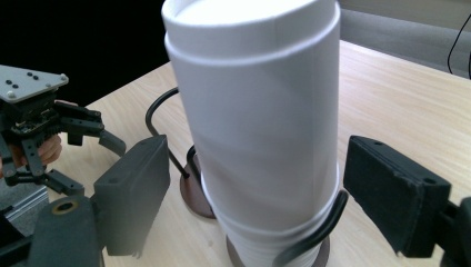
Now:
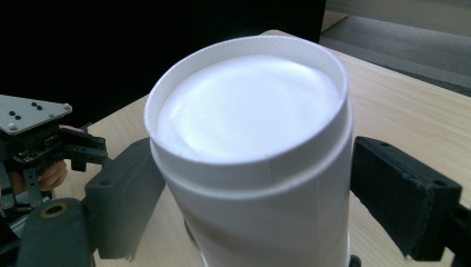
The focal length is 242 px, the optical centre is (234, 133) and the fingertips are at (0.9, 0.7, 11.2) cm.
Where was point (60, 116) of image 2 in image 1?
[57, 86]
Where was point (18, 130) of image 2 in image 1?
[16, 98]
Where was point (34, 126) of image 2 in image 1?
[33, 95]
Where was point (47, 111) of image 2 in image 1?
[44, 81]
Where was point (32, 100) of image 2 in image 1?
[28, 70]
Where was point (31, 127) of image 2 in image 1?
[29, 96]
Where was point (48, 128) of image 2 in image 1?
[45, 99]
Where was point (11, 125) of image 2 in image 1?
[10, 92]
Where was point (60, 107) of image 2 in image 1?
[56, 78]
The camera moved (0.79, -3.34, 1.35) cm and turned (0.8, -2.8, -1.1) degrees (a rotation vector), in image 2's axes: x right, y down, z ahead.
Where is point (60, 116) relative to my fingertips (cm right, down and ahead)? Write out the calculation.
Same point in image 1: (57, 86)
Lens distortion: small
With the camera's turn undone = (57, 86) rotated by (-0.8, 2.8, 1.1) degrees = (76, 88)
Disparity in y = 88 − 116 = -28 px
Pixels from centre = 88 − 133 = -45 px
Depth = (focal length × move down − pixels from centre × move ahead) ÷ disparity = (242 × (-3.34) − (-45) × 1.35) ÷ (-28) = (-808.28 − (-60.75)) ÷ (-28) = -747.53 ÷ (-28) = 26.7 cm
Right of the camera ≈ -19.4 cm
Down from the camera ≈ -1.9 cm
Offset = (right, down, depth) − fingertips = (-19.4, -1.9, 26.7) − (0.9, 0.7, 11.2) = (-20.3, -2.6, 15.5) cm
Is that point where the fingertips would close? no
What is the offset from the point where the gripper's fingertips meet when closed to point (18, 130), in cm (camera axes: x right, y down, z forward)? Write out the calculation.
Same point in image 1: (16, 98)
Lens distortion: small
With the camera's turn undone = (16, 98) rotated by (-0.8, 2.8, 1.1) degrees = (38, 99)
Disparity in y = 99 − 130 = -31 px
Pixels from centre = 99 − 133 = -34 px
Depth = (focal length × move down − pixels from centre × move ahead) ÷ disparity = (242 × (-3.34) − (-34) × 1.35) ÷ (-31) = (-808.28 − (-45.9)) ÷ (-31) = -762.38 ÷ (-31) = 24.6 cm
Right of the camera ≈ -22.2 cm
Down from the camera ≈ -0.2 cm
Offset = (right, down, depth) − fingertips = (-22.2, -0.2, 24.6) − (0.9, 0.7, 11.2) = (-23.1, -0.9, 13.4) cm
Is that point where the fingertips would close? no
